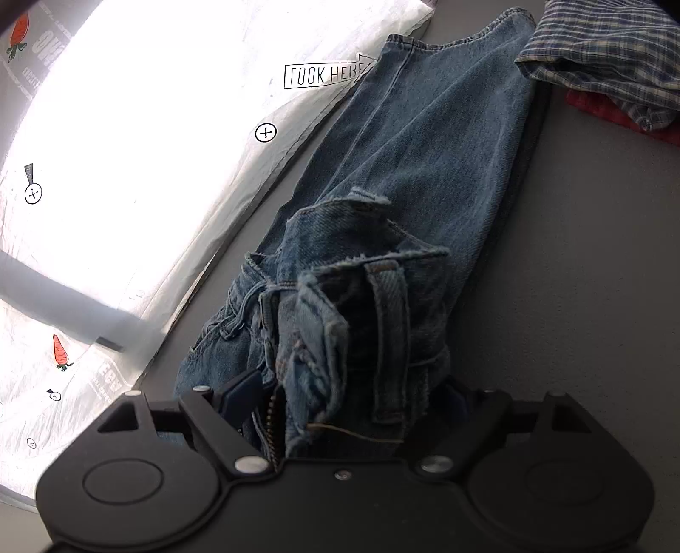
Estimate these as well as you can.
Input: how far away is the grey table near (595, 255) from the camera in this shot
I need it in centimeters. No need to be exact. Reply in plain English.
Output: The estimated depth of the grey table near (595, 255) from the camera is 12 centimeters.
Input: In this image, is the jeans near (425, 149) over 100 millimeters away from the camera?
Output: Yes
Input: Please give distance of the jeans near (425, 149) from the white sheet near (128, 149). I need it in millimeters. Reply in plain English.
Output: A string stretched from the jeans near (425, 149) to the white sheet near (128, 149) would measure 330 millimeters.
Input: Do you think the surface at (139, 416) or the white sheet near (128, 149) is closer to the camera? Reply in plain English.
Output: Depth-wise, of the surface at (139, 416) and the white sheet near (128, 149), the nearer is the surface at (139, 416).
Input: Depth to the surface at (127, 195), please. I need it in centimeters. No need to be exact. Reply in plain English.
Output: In camera coordinates, the surface at (127, 195) has a depth of 31 centimeters.
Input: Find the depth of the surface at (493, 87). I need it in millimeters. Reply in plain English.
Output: Along the camera's viewing axis, the surface at (493, 87) is 192 millimeters out.
